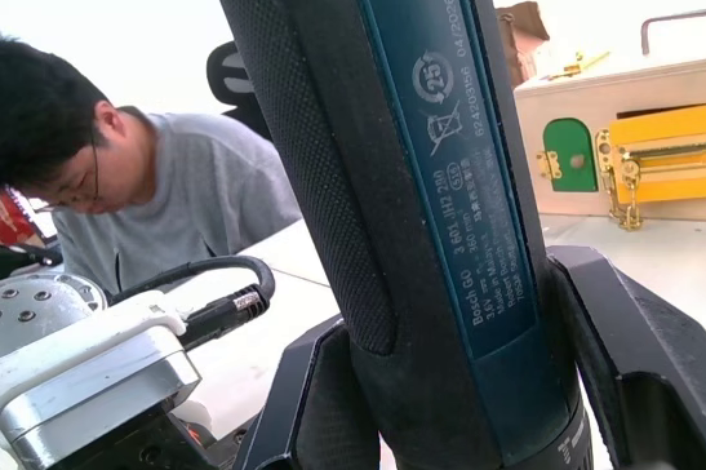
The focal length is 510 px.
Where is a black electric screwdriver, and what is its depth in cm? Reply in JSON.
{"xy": [385, 97], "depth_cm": 5.7}
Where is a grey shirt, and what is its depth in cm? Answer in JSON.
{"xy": [225, 196], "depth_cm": 86.0}
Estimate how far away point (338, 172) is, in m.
0.061
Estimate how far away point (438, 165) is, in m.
0.061
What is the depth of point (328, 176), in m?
0.062
